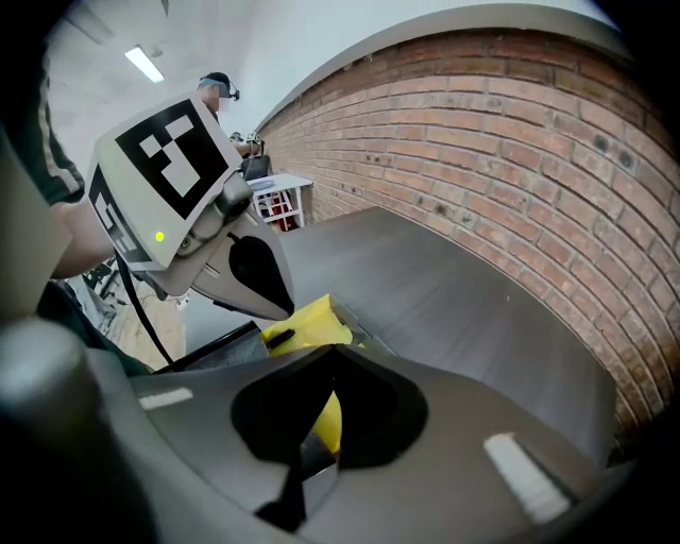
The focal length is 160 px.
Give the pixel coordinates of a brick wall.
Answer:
(510, 150)

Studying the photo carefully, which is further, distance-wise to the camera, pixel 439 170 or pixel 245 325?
pixel 439 170

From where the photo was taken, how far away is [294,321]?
266 mm

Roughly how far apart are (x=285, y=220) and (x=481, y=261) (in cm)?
209.0

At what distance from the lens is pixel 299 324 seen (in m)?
0.28

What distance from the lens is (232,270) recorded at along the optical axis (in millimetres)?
116

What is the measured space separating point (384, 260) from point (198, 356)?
43.9cm

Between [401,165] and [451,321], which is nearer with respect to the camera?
[451,321]

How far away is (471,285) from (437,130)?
18.78 inches

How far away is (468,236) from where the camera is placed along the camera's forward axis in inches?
16.97

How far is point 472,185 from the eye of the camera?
1.180ft

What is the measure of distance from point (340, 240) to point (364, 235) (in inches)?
3.41

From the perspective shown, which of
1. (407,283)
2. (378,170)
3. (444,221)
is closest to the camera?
(407,283)

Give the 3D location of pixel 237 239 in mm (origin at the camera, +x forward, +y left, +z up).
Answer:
(125, 86, 24)

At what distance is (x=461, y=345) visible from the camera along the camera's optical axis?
23.6 centimetres

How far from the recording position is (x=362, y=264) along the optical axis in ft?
1.37

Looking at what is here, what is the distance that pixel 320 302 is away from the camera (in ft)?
0.94

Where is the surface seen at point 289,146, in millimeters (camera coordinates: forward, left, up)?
(1336, 471, 1197)

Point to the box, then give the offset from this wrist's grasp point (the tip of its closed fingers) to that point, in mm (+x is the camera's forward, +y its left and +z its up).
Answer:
[303,324], offset (175, 55, -52)
